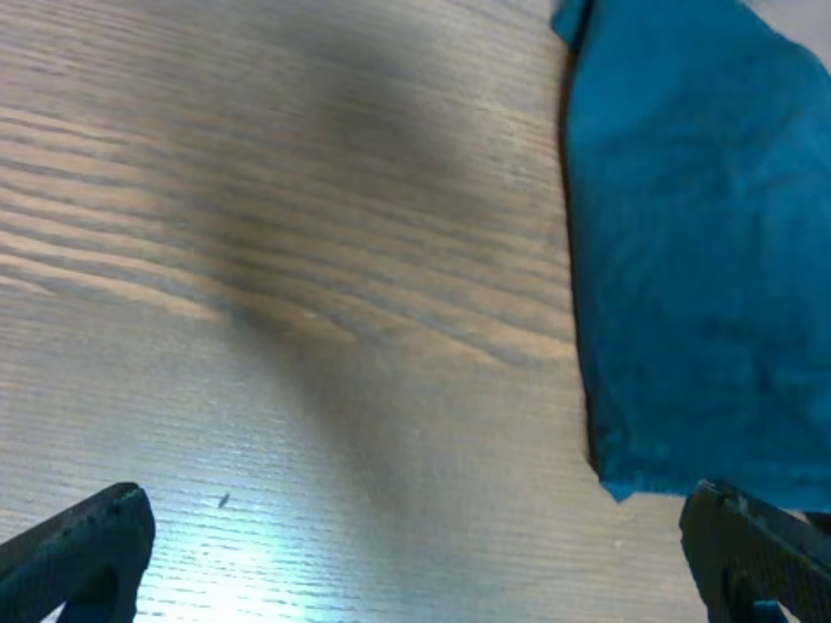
claw tip to the cloth at <771, 258> distance (mm) = 306
